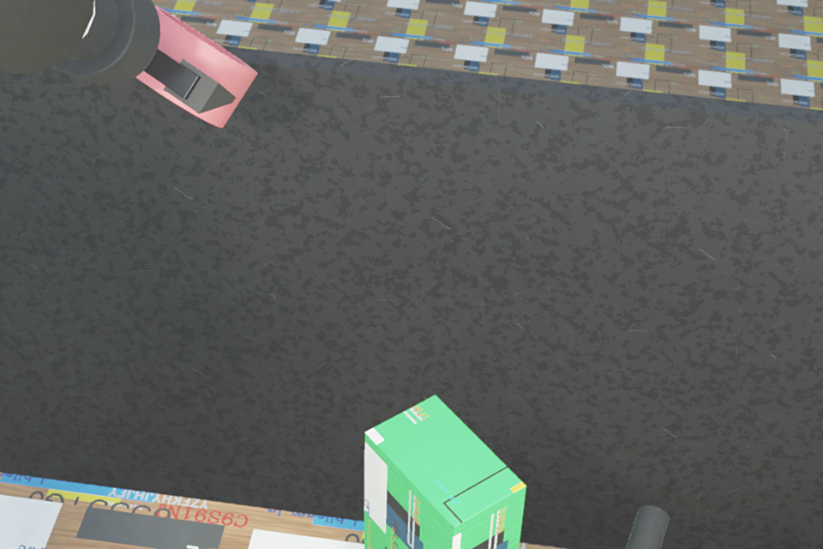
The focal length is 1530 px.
Question: camera to point column 395, row 532 distance pls
A: 108.0 centimetres B: 1002.3 centimetres C: 476.9 centimetres D: 226.9 centimetres
Answer: A

Question: What's the distance to point column 91, row 138 from the camera position?
A: 62.6 centimetres B: 288.1 centimetres C: 134.3 centimetres D: 617.7 centimetres
Answer: C

Question: Depth to point column 462, row 541, please.
A: 374.7 centimetres B: 194.9 centimetres C: 101.4 centimetres D: 52.7 centimetres
Answer: C

Question: Depth reading at point column 438, row 546?
A: 102.8 centimetres B: 146.1 centimetres
Answer: A

Question: So how far away from us is point column 100, row 167 in this picture?
A: 68.3 centimetres B: 136.5 centimetres
Answer: B

Question: Depth check: is point column 380, row 496 in front of point column 60, row 177 from the camera's point of view?
A: No B: Yes
Answer: B

